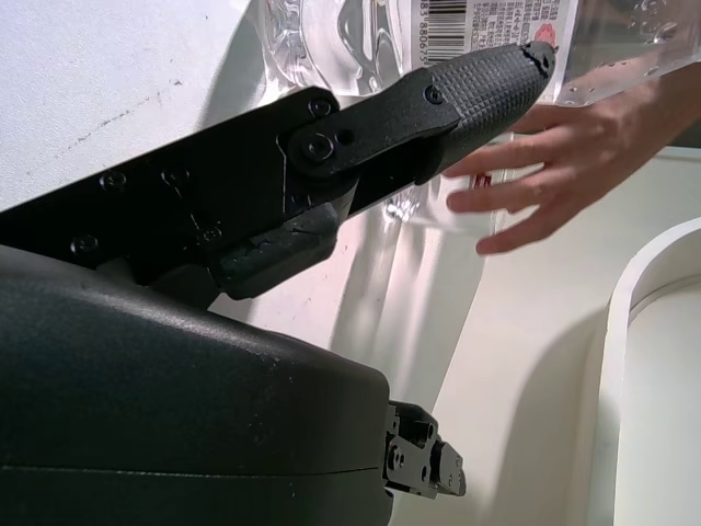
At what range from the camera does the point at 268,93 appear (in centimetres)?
16.1

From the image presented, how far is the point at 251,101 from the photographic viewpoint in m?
0.155

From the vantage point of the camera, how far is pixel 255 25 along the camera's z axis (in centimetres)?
14.9

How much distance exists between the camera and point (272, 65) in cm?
16.0

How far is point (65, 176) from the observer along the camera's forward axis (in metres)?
0.106
